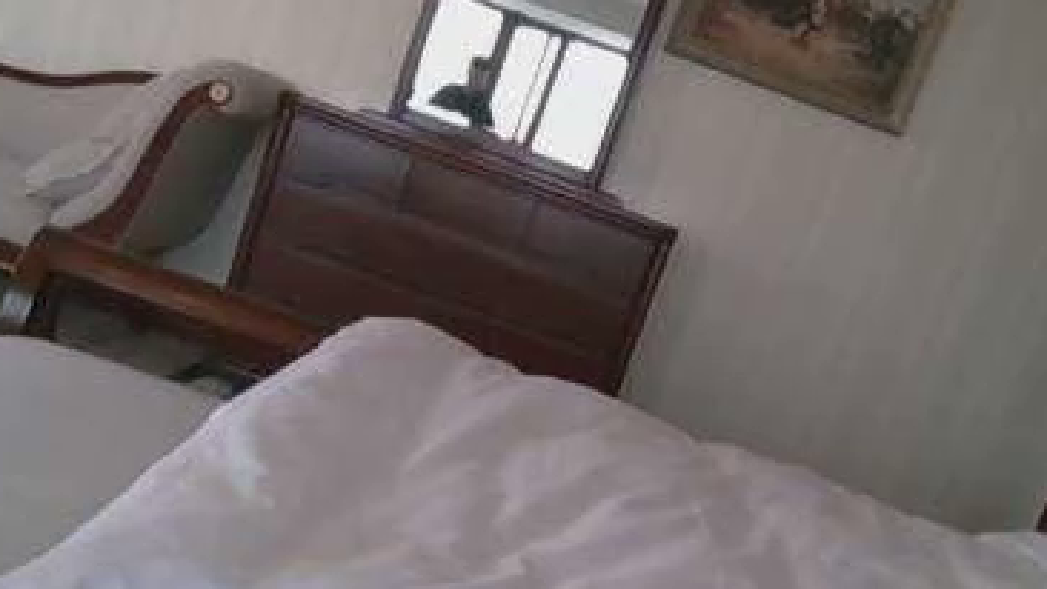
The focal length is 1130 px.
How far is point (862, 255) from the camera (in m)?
3.67
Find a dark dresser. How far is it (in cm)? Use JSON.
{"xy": [376, 218], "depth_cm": 313.5}
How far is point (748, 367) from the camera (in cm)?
372.6
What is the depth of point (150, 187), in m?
2.89
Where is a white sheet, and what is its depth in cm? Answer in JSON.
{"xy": [556, 561], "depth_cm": 95.3}
